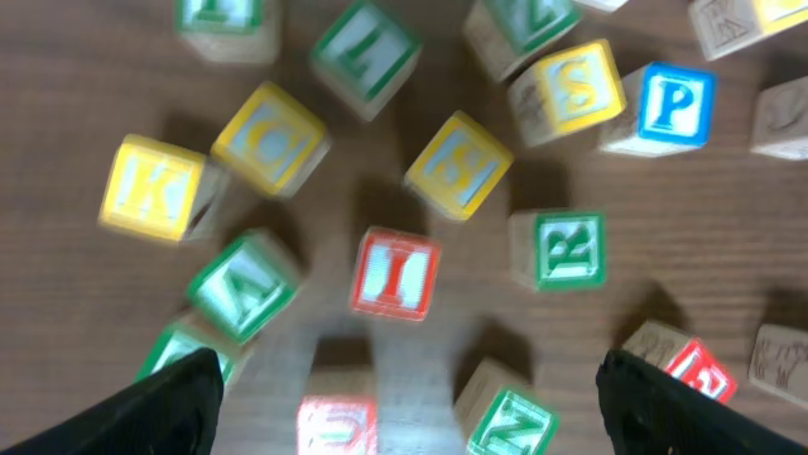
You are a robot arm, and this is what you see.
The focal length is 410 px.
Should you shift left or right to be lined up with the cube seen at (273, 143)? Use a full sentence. To bring the tool in line with the cube seen at (273, 143), nudge it left.
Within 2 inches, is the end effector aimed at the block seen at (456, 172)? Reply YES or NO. YES
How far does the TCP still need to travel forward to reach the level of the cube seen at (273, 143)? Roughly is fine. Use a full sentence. Ignoring sideways offset, the cube seen at (273, 143) is ahead of the fingertips along the gripper's pointing direction by 3 inches.
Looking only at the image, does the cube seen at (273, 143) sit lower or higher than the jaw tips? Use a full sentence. The cube seen at (273, 143) is higher in the image.
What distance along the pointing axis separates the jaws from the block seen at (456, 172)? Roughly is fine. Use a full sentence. The fingertips would draw even with the block seen at (456, 172) after a forward move of 3 inches.
